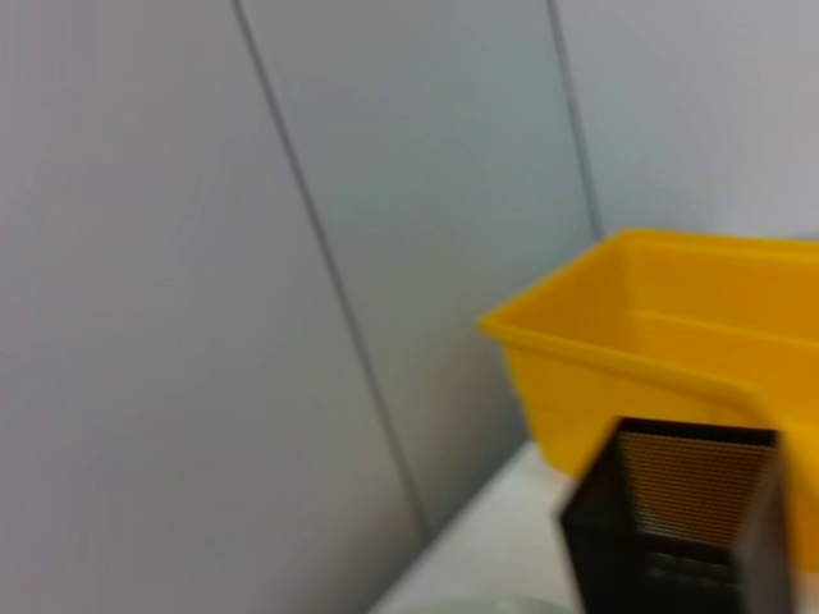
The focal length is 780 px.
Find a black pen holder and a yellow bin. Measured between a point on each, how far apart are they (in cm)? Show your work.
Black pen holder: at (678, 525), depth: about 36.8 cm
Yellow bin: at (666, 371), depth: about 37.0 cm
Difference in the image plane: about 7.2 cm
Depth difference = 37.0 - 36.8 = 0.2 cm
Distance = sqrt(difference in the image plane^2 + depth difference^2) = sqrt(7.2^2 + 0.2^2) = 7.2 cm
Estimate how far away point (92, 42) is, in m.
0.346
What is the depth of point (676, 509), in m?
0.365
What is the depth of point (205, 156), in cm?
39.0
